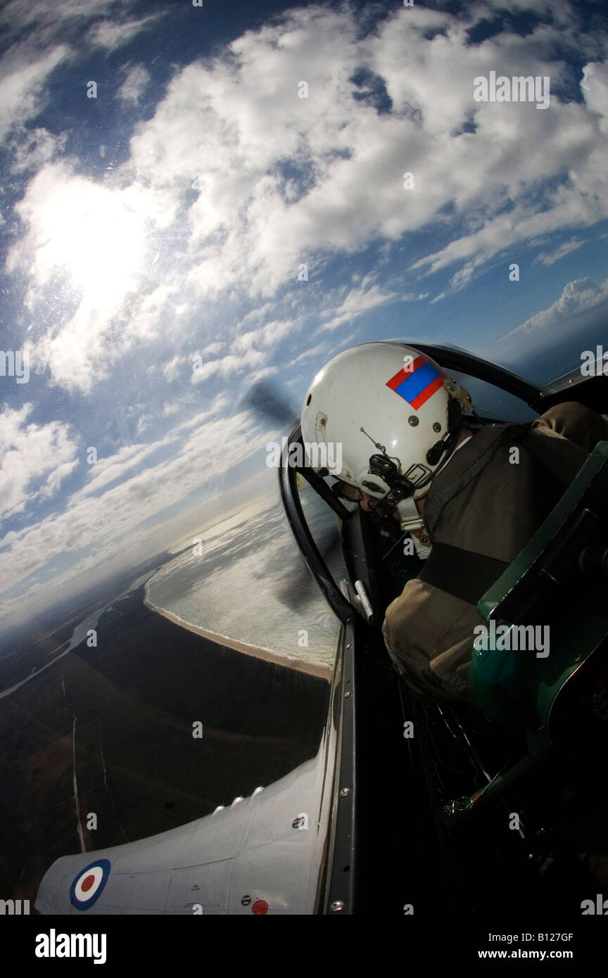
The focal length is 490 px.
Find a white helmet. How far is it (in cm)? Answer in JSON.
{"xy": [382, 418], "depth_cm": 86.1}
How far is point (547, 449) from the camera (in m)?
0.74
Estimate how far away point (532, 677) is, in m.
0.60
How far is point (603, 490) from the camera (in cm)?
56.6
